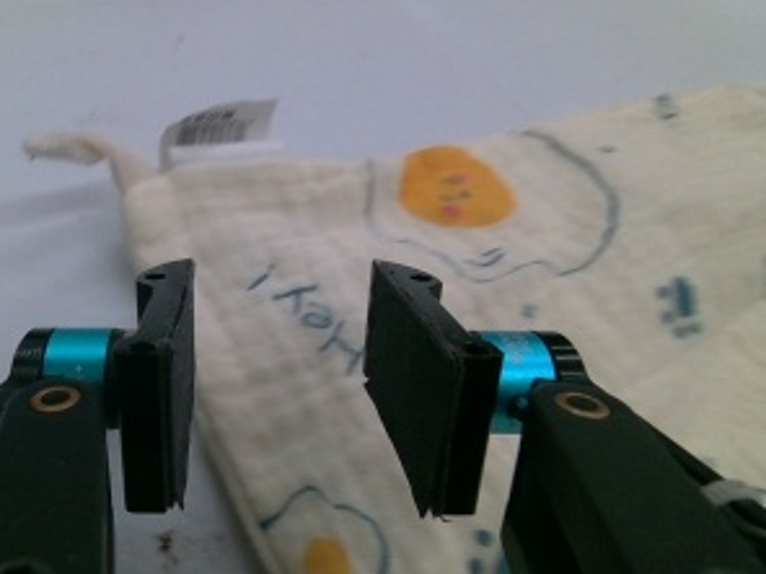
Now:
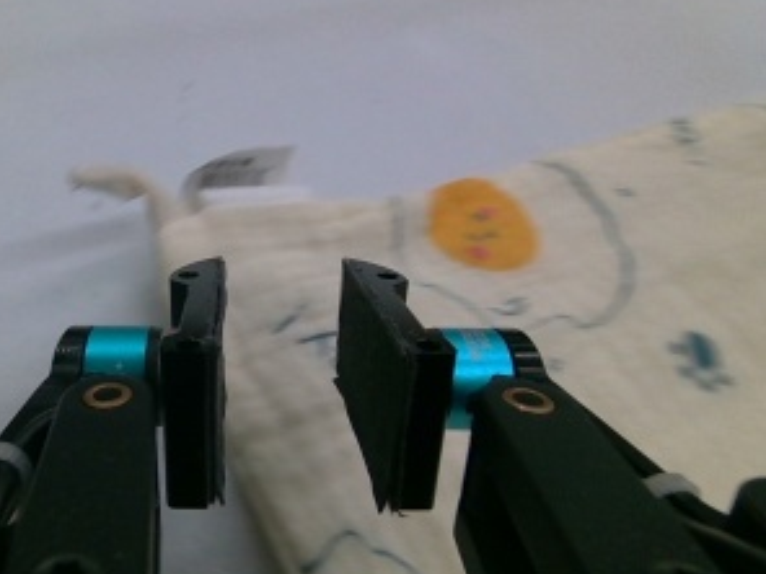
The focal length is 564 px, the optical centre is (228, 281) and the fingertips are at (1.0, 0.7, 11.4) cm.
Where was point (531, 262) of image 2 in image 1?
[507, 217]
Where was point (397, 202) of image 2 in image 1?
[372, 166]
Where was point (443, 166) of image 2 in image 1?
[426, 123]
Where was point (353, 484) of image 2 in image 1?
[315, 443]
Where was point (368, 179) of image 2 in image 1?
[351, 133]
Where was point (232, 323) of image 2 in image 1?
[202, 283]
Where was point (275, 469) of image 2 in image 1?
[239, 425]
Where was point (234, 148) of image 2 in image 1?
[216, 101]
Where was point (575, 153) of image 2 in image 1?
[554, 124]
